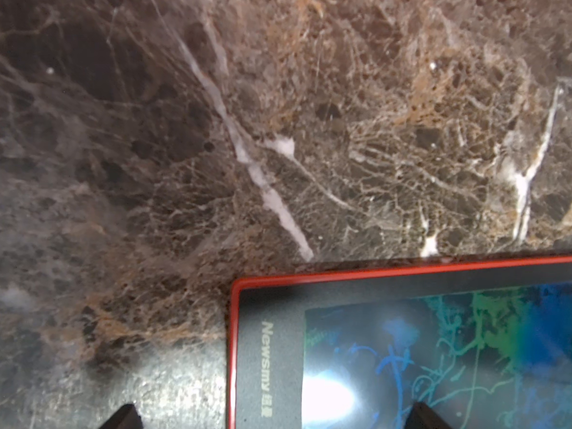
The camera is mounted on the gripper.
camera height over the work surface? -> 11.5 cm
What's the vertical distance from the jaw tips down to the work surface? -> 3.2 cm
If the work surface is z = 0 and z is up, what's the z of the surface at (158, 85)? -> 0.0 cm
